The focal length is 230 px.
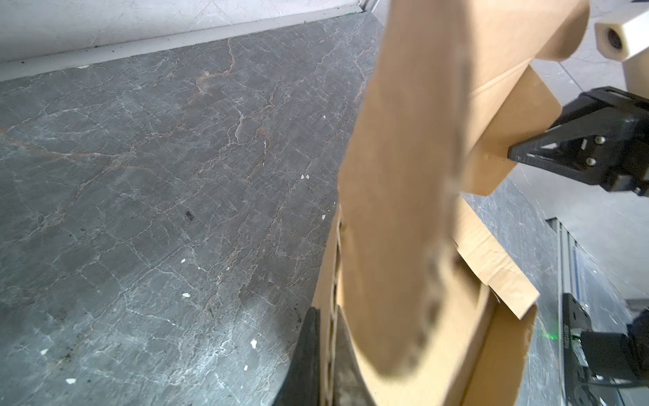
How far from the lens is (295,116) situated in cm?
31.9

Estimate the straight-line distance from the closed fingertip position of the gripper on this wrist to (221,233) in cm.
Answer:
16.0

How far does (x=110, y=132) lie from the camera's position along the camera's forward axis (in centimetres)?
20.9

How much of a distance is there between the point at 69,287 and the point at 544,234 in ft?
2.615

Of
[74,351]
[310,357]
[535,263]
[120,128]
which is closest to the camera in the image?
[310,357]

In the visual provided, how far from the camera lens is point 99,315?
0.163 metres

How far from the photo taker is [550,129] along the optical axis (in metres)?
0.221

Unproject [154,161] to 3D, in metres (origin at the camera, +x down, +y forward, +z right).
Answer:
(-0.027, 0.216, -0.161)

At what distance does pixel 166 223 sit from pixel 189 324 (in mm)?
82

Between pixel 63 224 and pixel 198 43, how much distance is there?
235mm

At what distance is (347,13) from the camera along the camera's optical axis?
0.515 m

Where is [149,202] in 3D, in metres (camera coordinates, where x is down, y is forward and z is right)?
(0.008, 0.202, -0.155)

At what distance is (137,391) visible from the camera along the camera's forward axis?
0.517ft

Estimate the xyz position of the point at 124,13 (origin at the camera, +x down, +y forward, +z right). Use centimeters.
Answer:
(-17.8, 24.2, -21.4)

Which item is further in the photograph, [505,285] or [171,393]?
[505,285]

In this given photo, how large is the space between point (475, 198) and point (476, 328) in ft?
0.850

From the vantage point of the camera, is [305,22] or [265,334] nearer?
[265,334]

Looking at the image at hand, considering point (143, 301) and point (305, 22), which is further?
point (305, 22)

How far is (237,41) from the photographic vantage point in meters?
0.321

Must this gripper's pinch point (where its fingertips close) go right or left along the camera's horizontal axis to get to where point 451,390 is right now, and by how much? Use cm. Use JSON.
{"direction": "right", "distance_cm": 13.7}

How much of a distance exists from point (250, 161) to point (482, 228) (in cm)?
29.2

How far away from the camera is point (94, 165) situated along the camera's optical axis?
19.4 centimetres

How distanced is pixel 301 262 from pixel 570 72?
0.644 metres

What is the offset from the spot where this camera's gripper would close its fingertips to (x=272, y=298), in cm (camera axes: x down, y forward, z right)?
(4.5, 12.4, -4.9)

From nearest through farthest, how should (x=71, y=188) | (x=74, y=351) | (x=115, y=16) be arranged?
(x=74, y=351) < (x=71, y=188) < (x=115, y=16)

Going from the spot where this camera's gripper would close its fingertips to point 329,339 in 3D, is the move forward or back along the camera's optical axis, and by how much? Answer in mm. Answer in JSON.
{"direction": "back", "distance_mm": 23}

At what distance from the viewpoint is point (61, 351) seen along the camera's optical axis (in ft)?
0.490
